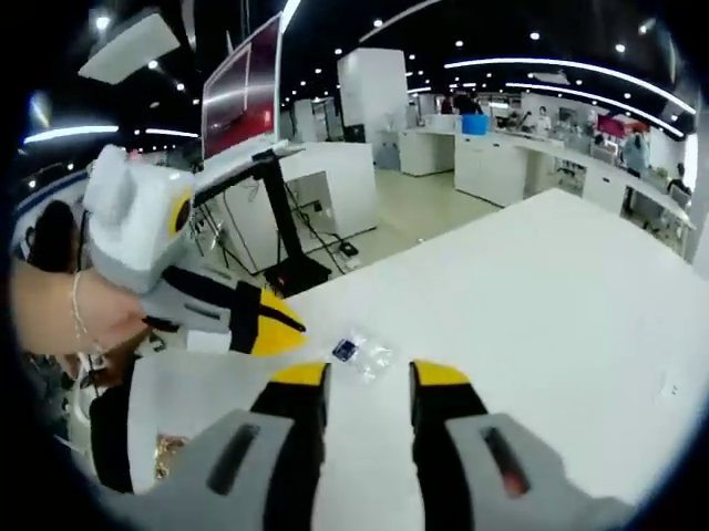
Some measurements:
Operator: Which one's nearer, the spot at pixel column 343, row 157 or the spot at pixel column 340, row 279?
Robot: the spot at pixel column 340, row 279
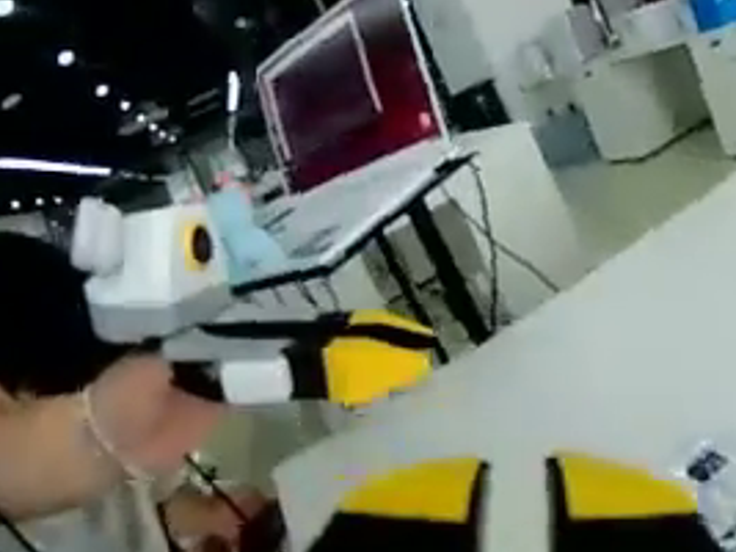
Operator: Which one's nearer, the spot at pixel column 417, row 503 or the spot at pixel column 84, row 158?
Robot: the spot at pixel column 417, row 503
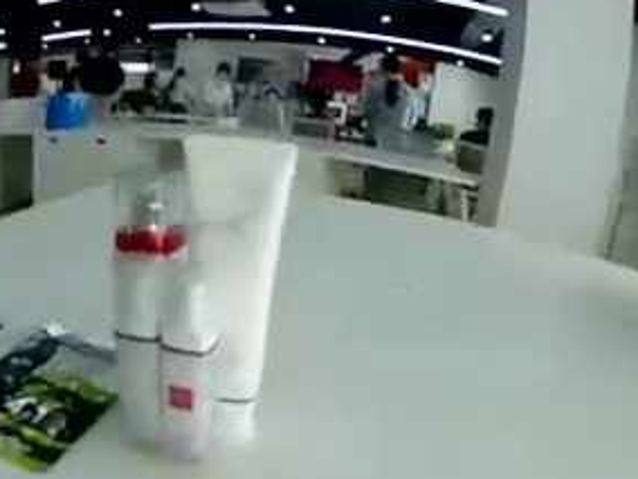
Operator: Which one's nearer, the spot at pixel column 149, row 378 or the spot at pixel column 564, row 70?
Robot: the spot at pixel column 149, row 378
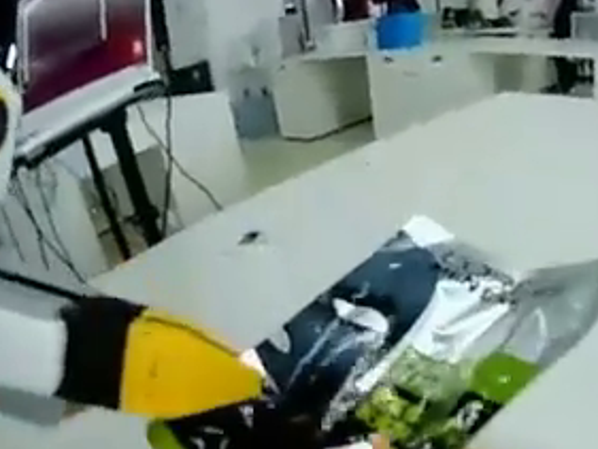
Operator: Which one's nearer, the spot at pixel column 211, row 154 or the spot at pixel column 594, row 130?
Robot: the spot at pixel column 594, row 130
